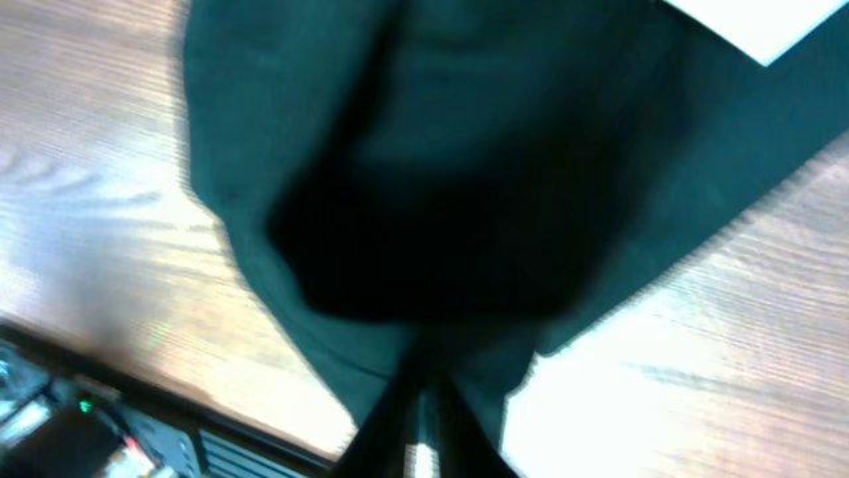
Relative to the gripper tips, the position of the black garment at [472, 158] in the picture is higher.
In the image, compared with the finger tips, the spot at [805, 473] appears lower.
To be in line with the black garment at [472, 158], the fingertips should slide 0.021 m right.
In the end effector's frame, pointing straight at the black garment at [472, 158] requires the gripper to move up.
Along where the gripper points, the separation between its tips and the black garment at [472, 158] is 0.101 m.
